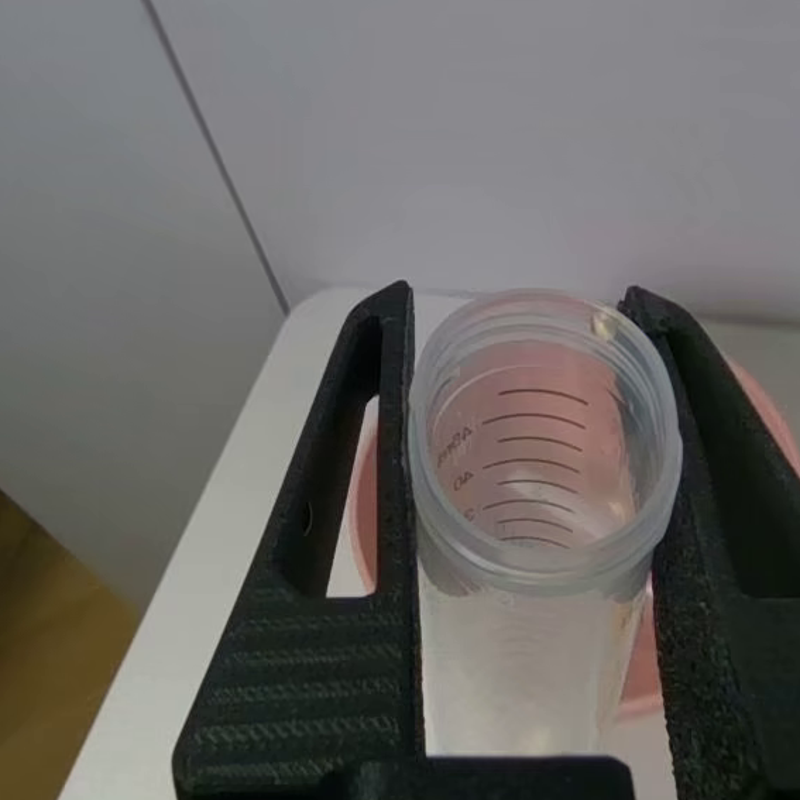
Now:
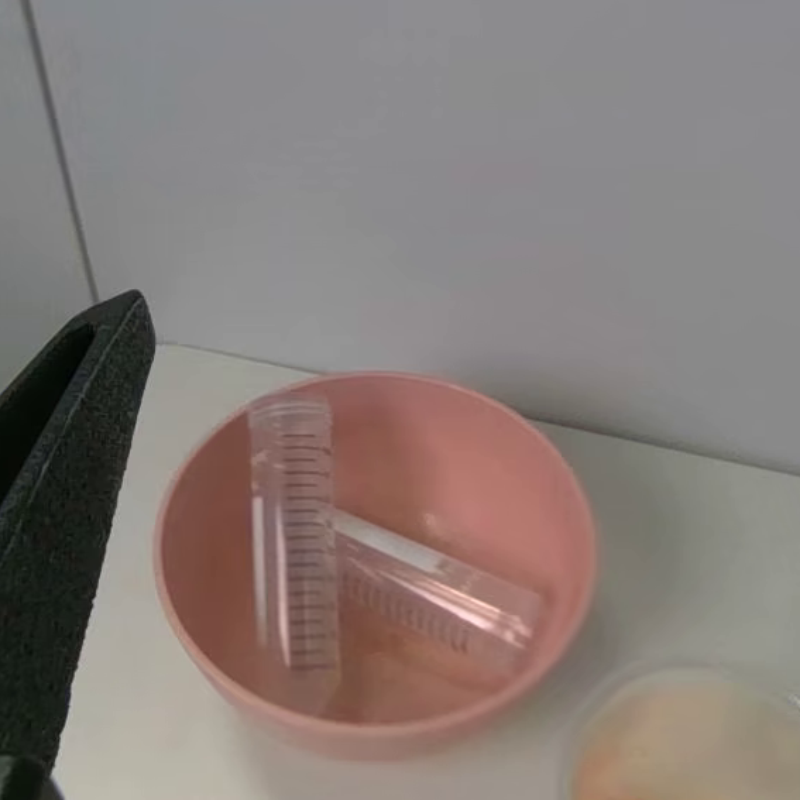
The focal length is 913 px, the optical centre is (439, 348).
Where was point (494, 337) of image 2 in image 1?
[676, 248]
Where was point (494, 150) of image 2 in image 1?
[655, 55]
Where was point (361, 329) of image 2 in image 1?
[532, 255]
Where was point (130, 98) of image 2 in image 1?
[262, 61]
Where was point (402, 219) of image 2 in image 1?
[561, 141]
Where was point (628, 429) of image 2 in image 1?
out of view
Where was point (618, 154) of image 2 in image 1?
out of view
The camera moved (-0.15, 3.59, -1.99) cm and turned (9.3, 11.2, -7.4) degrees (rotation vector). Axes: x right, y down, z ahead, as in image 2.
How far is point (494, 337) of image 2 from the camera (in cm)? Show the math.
Same point in image 1: (676, 248)
Lens distortion: small
With the camera's turn undone = (676, 248) rotated by (-9.3, -11.2, 7.4) degrees = (493, 416)
Shift in y = 416 - 337 = 79 px
Pixels from centre = 416 - 348 = 68 px
Depth = (focal length * move down - pixels from centre * move ahead) / shift = (913 * 3.59 - 68 * (-1.99)) / 79 = (3277.67 - (-135.32)) / 79 = 3412.99 / 79 = 43.2 cm
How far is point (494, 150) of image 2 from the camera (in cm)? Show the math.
Same point in image 1: (655, 55)
Lens distortion: small
With the camera's turn undone = (655, 55) rotated by (-9.3, -11.2, 7.4) degrees = (493, 234)
Shift in y = 234 - 150 = 84 px
Pixels from centre = 234 - 348 = -114 px
Depth = (focal length * move down - pixels from centre * move ahead) / shift = (913 * 3.59 - (-114) * (-1.99)) / 84 = (3277.67 - 226.86) / 84 = 3050.81 / 84 = 36.3 cm
